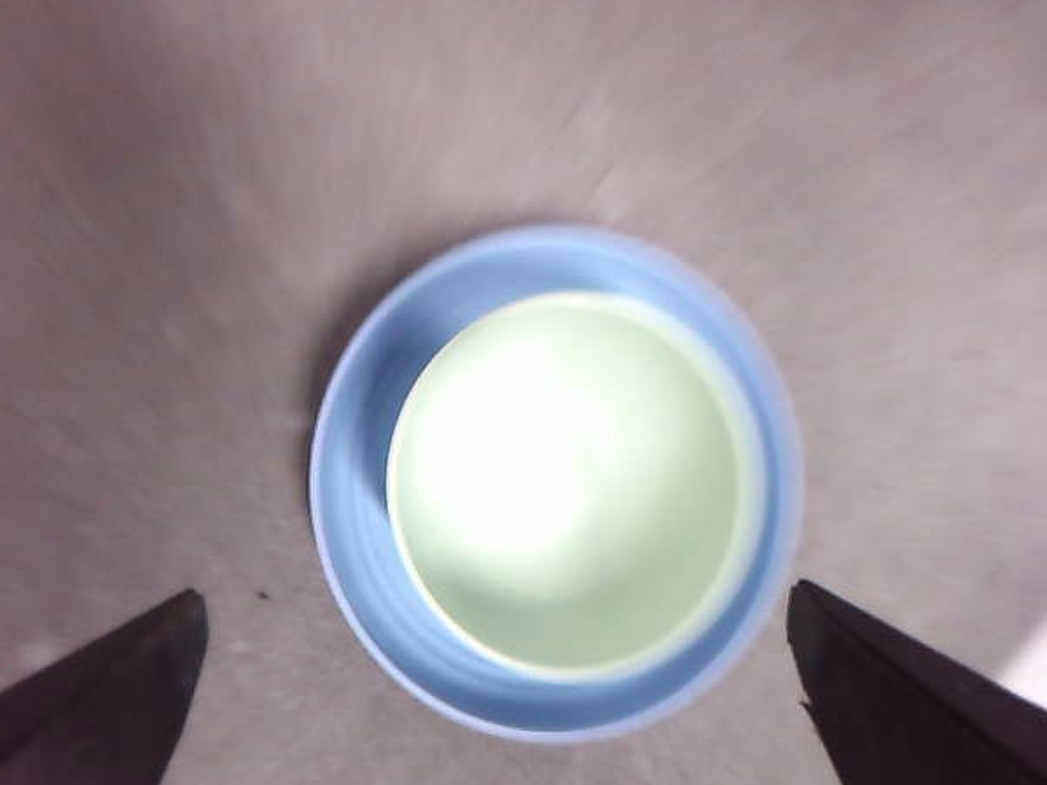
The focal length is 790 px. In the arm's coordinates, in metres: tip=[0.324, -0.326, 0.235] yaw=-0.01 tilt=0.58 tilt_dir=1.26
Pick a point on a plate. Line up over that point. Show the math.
Plate: at (367, 523)
Where the gripper would land: (423, 588)
Offset right in the image ≈ -0.018 m
Offset up in the image ≈ 0.025 m
Image right, in the arm's axes = (cos(yaw), sin(yaw)) = (cos(-0.01), sin(-0.01)) = (1.000, -0.010)
Image up, in the arm's axes = (-sin(yaw), cos(yaw)) = (0.010, 1.000)
Move = offset right × image right + offset up × image up = -0.018 × (1.000, -0.010) + 0.025 × (0.010, 1.000) = (-0.018, 0.025) m
New position = tip + move = (0.324, -0.326) + (-0.018, 0.025) = (0.306, -0.301) m
Distance to move = √((-0.018)² + 0.025²) = 0.031 m
Already lined up (within 0.02 m)? 0.031 ≥ 0.02, so no
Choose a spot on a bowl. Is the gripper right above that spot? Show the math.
Bowl: at (574, 485)
Where the gripper would land: (423, 588)
Offset right in the image ≈ 0.069 m
Offset up in the image ≈ 0.042 m
Image right, in the arm's axes = (cos(yaw), sin(yaw)) = (cos(-0.01), sin(-0.01)) = (1.000, -0.010)
Image up, in the arm's axes = (-sin(yaw), cos(yaw)) = (0.010, 1.000)
Move = offset right × image right + offset up × image up = 0.069 × (1.000, -0.010) + 0.042 × (0.010, 1.000) = (0.069, 0.041) m
New position = tip + move = (0.324, -0.326) + (0.069, 0.041) = (0.393, -0.285) m
Distance to move = √(0.069² + 0.041²) = 0.080 m
Lined up (within 0.02 m)? 0.080 ≥ 0.02, so no
